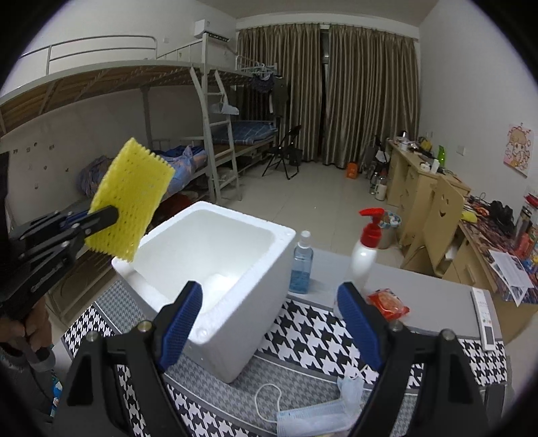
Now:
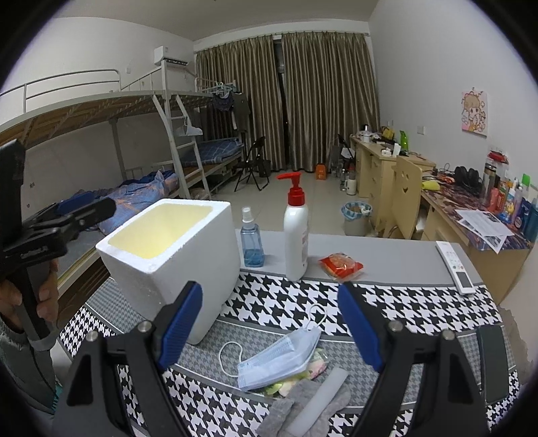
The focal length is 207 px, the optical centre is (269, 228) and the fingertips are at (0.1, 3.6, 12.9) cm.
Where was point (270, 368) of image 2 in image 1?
[316, 424]
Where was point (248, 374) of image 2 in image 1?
[289, 425]
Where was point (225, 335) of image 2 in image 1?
[262, 375]
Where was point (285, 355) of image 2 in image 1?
[335, 414]
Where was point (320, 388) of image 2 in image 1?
out of view
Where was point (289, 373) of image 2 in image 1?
[334, 430]
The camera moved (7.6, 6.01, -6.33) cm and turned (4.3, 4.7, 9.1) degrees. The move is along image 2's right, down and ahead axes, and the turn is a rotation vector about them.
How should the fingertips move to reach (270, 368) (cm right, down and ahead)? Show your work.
Same point in image 1: (316, 424)
Lens distortion: too large to triangulate
Depth by eye ≈ 20.2 cm
Right of the camera ≈ 0.2 cm
Down from the camera ≈ 16.4 cm
Offset = (right, down, depth) - fingertips = (0.2, 16.4, 20.2) - (0.1, 3.6, 12.9) = (0.1, 12.8, 7.3) cm
Would closing now pinch that exact spot? no
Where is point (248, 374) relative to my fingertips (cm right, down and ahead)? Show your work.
Same point in image 1: (289, 425)
Lens distortion: too large to triangulate
Depth by eye ≈ 20.9 cm
Right of the camera ≈ -2.6 cm
Down from the camera ≈ 18.2 cm
Offset = (right, down, depth) - fingertips = (-2.6, 18.2, 20.9) - (0.1, 3.6, 12.9) = (-2.7, 14.6, 8.0) cm
Would closing now pinch that exact spot? no
